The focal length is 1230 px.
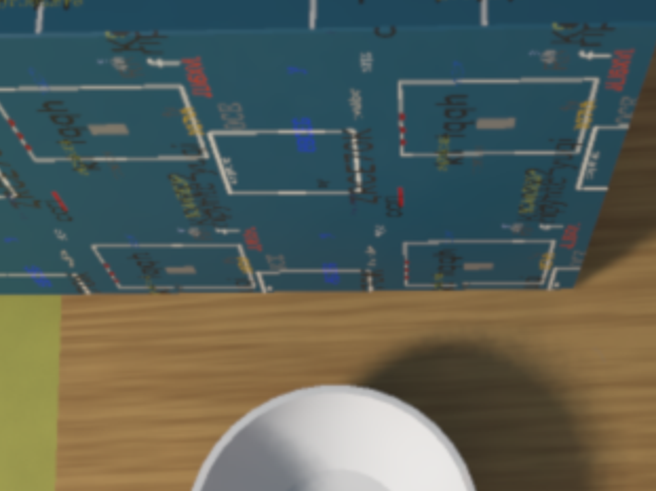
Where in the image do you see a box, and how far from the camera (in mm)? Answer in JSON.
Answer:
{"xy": [114, 64], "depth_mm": 344}

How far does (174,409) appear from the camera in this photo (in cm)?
49.3

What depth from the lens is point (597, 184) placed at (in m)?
0.408

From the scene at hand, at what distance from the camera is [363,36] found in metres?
0.328

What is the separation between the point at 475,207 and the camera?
0.427 meters

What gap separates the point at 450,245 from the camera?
45.9 cm

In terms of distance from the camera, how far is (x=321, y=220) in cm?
43.9

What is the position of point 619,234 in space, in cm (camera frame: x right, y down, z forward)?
(12.1, -0.4, 50.8)

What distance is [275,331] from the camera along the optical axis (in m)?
0.503

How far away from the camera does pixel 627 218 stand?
511mm
